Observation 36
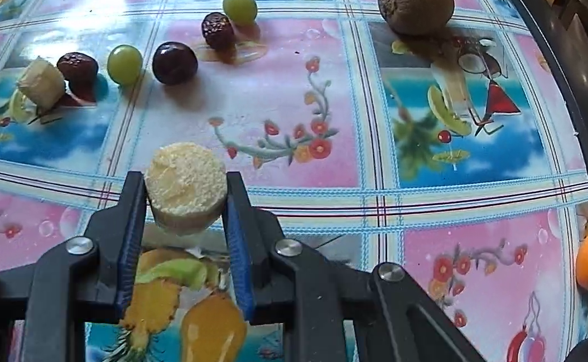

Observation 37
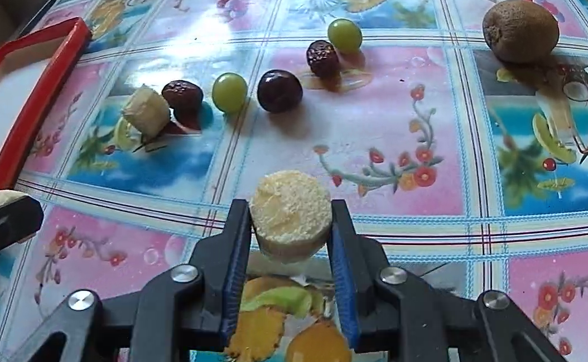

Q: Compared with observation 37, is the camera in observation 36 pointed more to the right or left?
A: Right
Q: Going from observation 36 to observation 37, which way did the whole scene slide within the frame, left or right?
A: Right
